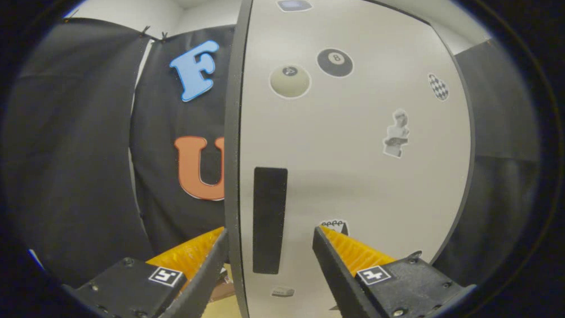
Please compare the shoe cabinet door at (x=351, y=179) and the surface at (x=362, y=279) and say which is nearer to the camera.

The surface at (x=362, y=279)

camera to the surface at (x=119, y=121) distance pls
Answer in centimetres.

61.2cm

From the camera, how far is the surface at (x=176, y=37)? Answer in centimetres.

66.2cm

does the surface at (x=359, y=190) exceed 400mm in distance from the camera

No

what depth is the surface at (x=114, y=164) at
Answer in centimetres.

60.2cm

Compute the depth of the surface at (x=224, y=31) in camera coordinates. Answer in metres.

0.702m

